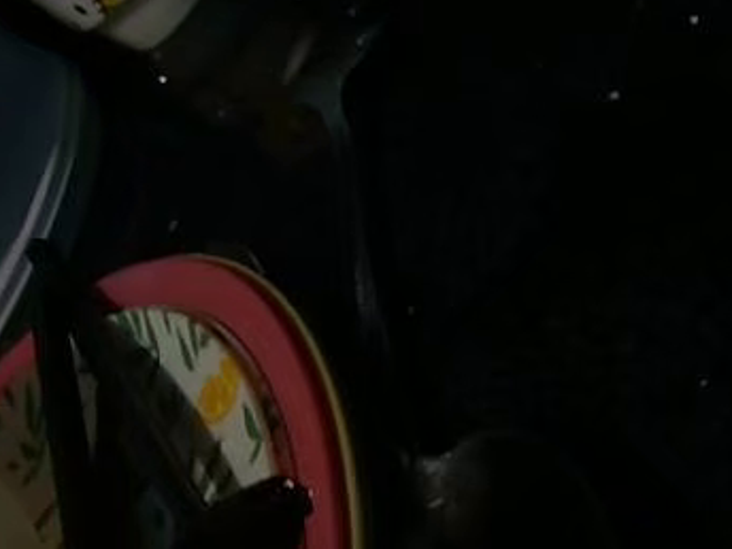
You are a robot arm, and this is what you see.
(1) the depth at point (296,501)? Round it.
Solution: Around 11cm.
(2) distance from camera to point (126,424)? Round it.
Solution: It's roughly 21cm from the lens.
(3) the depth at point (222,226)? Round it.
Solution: Maybe 28cm.
